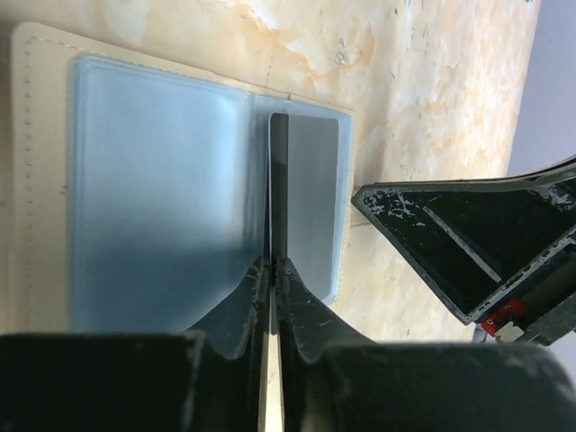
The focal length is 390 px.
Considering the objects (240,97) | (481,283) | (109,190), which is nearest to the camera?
(109,190)

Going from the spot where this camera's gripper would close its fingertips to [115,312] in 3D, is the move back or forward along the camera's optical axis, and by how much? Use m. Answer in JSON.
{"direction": "back", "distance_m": 0.034}

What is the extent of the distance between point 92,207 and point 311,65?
112 millimetres

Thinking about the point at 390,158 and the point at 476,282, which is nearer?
the point at 476,282

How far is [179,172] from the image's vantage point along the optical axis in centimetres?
12.4

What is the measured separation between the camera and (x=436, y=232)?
0.185 meters

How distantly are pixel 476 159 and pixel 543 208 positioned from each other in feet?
0.884

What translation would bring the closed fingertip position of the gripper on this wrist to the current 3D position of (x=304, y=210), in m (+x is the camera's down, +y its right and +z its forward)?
(-0.022, 0.013, 0.025)

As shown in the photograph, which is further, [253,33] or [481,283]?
[481,283]

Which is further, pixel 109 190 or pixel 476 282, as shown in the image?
pixel 476 282

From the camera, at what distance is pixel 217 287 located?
146mm

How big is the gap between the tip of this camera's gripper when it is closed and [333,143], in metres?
0.070

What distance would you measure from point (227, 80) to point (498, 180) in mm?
123

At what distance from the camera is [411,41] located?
243 mm

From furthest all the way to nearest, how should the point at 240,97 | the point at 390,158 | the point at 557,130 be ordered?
the point at 557,130 → the point at 390,158 → the point at 240,97

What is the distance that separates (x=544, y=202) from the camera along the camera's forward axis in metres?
0.160

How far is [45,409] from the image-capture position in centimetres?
2.9

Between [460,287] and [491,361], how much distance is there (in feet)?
0.532

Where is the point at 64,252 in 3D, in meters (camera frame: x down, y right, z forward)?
(0.010, -0.060, 0.102)

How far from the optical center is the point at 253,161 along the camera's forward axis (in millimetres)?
149

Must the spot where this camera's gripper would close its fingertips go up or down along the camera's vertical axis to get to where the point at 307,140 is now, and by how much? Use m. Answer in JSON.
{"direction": "up", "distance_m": 0.052}

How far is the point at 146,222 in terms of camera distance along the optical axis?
0.117 m

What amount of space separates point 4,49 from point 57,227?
0.143 ft

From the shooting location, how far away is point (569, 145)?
54.4 cm

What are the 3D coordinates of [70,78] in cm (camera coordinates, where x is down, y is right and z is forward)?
(-3.4, -5.5, 9.5)

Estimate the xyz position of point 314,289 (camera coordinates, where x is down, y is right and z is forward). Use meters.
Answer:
(0.036, 0.013, 0.194)

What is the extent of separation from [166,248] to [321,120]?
0.091 m
